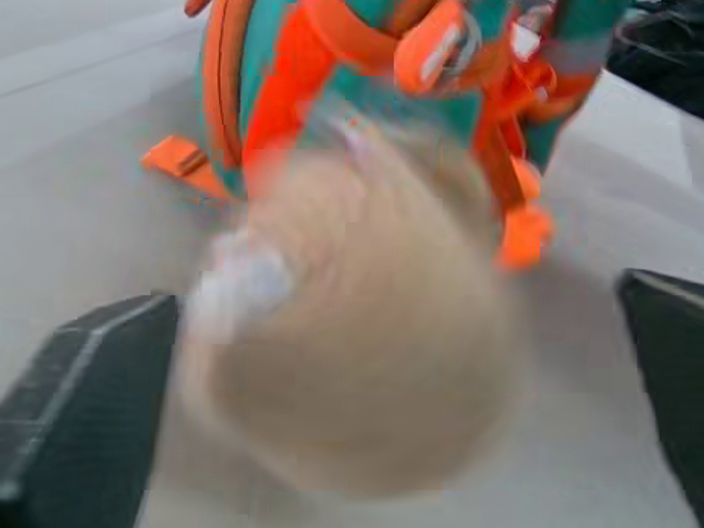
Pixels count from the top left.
Taking depth into account, what's the distance between pixel (459, 169) and pixel (660, 149)? I need it in centimetres. Roughly is fine. Just the number. 46
Compared with pixel (672, 405), is pixel (421, 17) farther from the camera? True or false? True.
Between pixel (660, 149) and pixel (279, 22), what's closest to the camera? pixel (279, 22)
What's the depth of pixel (469, 14) in this frame? I need it in centimetres. Roughly is fine. Just the number. 14
Distance of pixel (459, 169) from the lens? I need it in centimetres. Roughly is fine. Just the number. 13
What distance separates pixel (469, 14) from pixel (279, 22)? I need it in centimetres. Roughly is fine. Just the number. 5
Camera distance of pixel (671, 396)? I need it in centimetres. Roughly is fine. Just the number. 9
